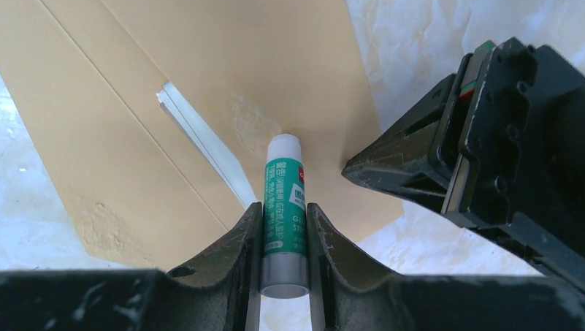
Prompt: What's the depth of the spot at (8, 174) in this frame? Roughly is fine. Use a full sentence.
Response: Relative to the camera, the spot at (8, 174) sits at a depth of 136 mm.

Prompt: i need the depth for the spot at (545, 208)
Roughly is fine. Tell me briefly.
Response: The spot at (545, 208) is at a depth of 94 mm.

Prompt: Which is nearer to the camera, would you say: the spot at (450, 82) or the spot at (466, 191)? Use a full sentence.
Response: Of the spot at (450, 82) and the spot at (466, 191), the one in front from the camera's view is the spot at (466, 191).

